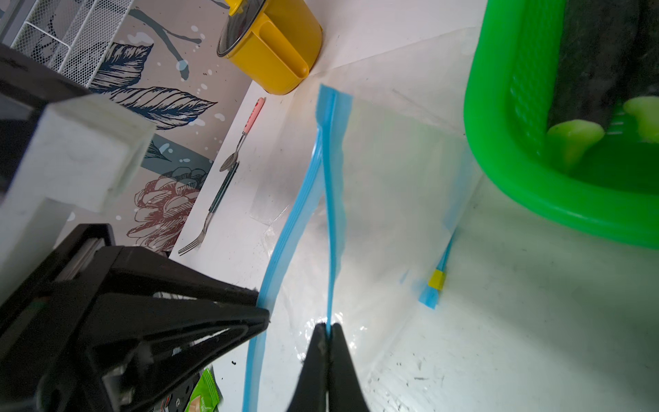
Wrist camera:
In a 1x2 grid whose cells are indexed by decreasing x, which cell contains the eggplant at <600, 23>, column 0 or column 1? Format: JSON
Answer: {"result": "column 0"}
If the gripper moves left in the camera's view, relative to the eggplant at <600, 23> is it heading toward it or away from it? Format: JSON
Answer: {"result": "away from it"}
